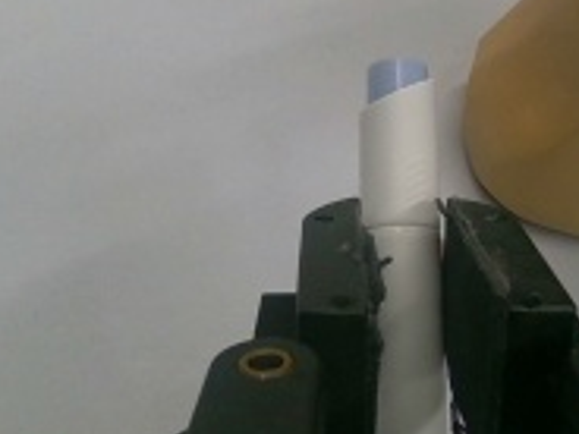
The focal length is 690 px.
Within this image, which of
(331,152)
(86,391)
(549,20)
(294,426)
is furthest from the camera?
(331,152)

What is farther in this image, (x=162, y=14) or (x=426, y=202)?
(x=162, y=14)

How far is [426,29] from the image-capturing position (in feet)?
0.751

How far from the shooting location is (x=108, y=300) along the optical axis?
153 mm

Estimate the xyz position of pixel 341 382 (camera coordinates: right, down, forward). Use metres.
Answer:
(0.006, 0.019, 0.077)

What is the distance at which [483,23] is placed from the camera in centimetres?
23.8

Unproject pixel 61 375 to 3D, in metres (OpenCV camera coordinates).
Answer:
(-0.046, 0.033, 0.141)

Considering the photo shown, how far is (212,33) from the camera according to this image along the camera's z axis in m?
0.207

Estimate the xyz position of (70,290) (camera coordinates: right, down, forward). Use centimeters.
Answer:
(-4.8, 1.6, 15.2)

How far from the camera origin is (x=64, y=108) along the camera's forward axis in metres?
0.180

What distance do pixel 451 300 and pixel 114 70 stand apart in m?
0.129

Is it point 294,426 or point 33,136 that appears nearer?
point 294,426

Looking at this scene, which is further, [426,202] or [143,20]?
[143,20]

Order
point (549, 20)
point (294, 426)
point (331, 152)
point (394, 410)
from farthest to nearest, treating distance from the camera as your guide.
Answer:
point (331, 152) > point (549, 20) > point (394, 410) > point (294, 426)

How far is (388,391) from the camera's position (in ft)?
0.318

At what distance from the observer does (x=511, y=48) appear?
0.176 meters

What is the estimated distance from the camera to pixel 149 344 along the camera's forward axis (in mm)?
149

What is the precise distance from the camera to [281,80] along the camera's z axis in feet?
0.662

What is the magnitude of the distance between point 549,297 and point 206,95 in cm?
13.6

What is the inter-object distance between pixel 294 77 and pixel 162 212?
0.062m

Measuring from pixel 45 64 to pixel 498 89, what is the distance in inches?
4.72

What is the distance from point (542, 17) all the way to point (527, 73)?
14 millimetres
